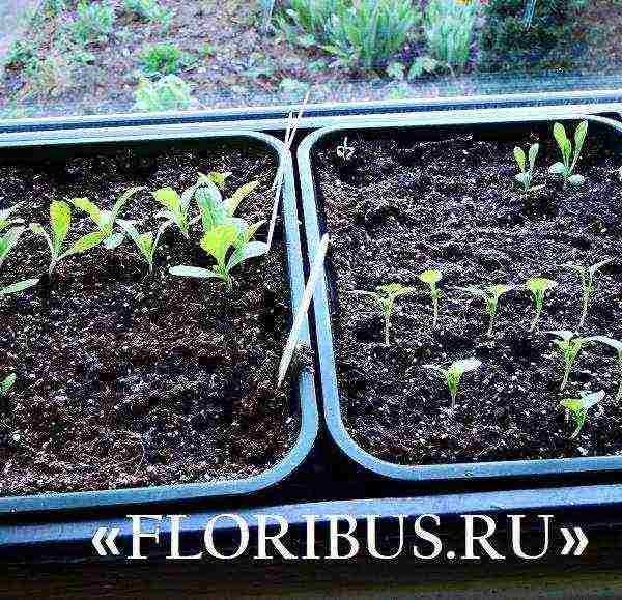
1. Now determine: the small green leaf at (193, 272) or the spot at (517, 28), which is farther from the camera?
spot at (517, 28)
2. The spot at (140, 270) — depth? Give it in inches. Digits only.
23.2
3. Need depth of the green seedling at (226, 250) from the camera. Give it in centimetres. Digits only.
56.4
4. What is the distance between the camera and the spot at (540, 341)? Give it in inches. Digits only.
21.9
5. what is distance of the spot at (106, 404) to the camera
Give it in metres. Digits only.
0.530
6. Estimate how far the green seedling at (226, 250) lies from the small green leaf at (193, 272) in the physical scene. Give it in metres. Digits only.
0.023
